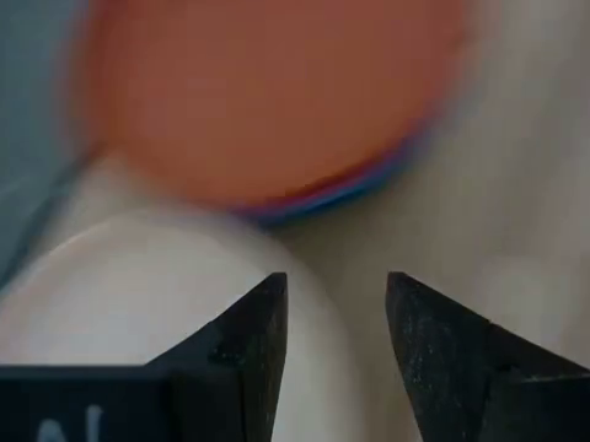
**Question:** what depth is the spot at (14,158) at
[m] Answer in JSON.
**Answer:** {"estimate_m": 0.344}

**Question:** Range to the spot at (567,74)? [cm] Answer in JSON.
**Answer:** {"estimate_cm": 22.1}

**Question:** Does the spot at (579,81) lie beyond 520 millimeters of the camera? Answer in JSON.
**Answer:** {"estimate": false}

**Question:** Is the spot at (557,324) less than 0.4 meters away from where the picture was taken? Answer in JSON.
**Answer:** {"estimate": true}

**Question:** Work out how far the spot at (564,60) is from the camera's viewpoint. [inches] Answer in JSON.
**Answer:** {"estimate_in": 8.8}

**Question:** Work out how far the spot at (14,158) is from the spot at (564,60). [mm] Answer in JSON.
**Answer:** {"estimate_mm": 415}

